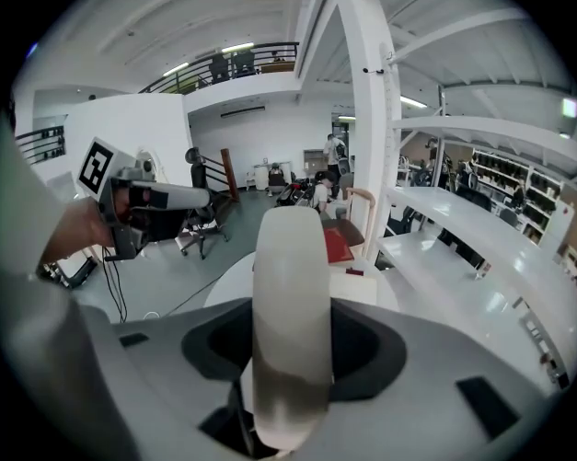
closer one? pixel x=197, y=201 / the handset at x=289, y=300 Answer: the handset at x=289, y=300
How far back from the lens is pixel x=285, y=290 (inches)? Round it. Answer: about 3 in
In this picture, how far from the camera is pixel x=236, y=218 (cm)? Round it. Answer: about 244 cm
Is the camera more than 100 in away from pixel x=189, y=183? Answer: no
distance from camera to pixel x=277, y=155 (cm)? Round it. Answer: about 390 cm
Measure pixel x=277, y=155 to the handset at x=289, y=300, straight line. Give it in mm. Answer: about 4510 mm
